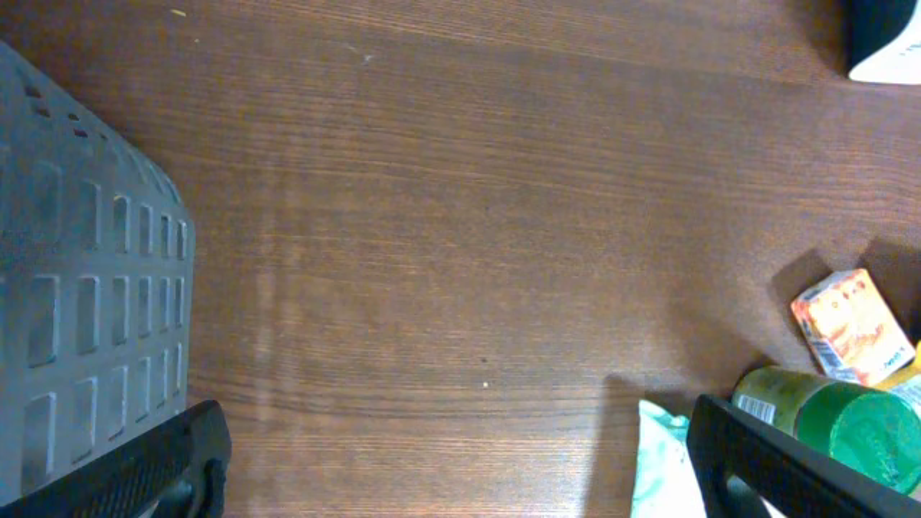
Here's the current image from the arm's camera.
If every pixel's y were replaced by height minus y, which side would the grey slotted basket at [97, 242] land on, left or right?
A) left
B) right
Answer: A
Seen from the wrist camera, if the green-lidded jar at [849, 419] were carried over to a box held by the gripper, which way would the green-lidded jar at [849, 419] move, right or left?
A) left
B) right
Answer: A
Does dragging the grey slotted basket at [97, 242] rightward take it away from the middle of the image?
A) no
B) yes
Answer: A
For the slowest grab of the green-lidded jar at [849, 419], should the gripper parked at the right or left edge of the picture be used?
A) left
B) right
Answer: A
